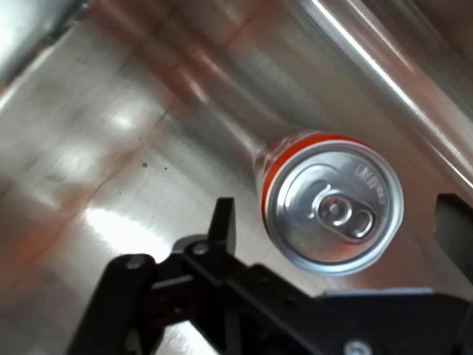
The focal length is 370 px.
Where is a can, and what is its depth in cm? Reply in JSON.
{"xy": [328, 182], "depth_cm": 14.2}
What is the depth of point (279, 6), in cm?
21.6
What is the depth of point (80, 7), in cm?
12.3
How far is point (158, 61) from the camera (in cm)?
21.8
